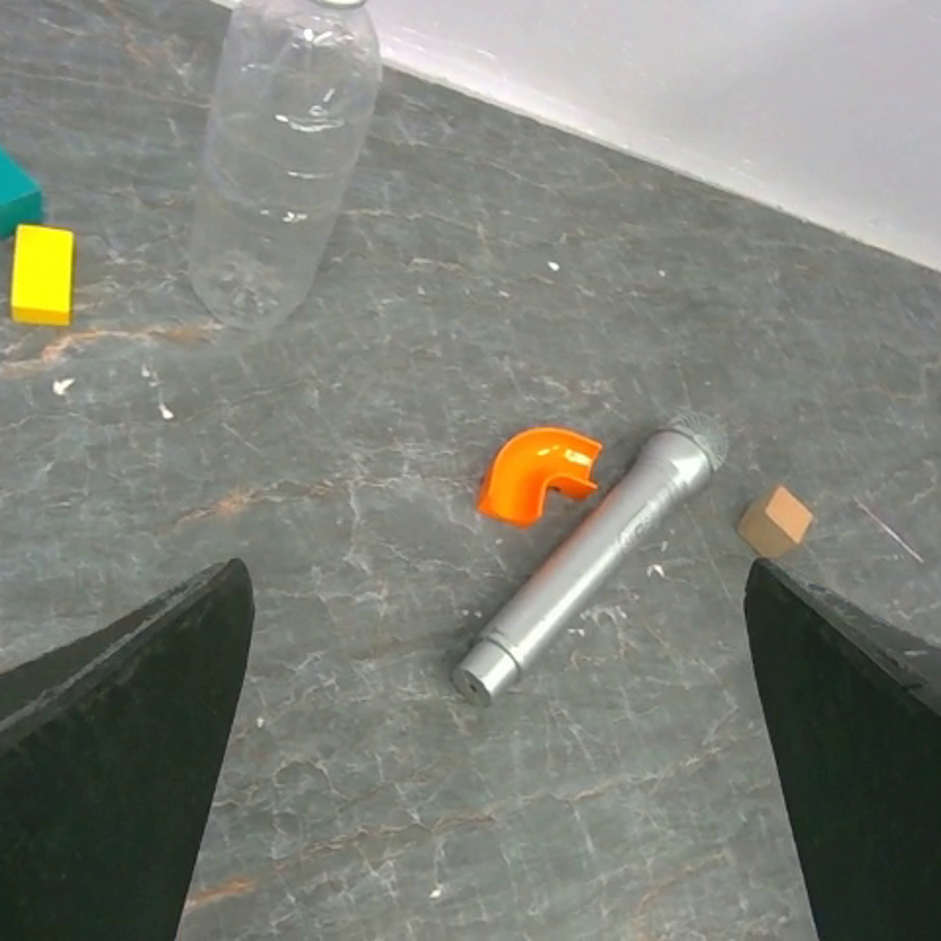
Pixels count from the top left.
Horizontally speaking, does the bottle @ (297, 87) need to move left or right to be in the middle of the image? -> right
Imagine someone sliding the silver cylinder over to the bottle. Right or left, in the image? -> left
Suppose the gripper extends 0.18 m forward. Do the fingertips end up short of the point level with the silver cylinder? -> yep
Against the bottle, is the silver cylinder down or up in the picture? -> down
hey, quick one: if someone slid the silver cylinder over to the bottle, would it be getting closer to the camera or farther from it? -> closer
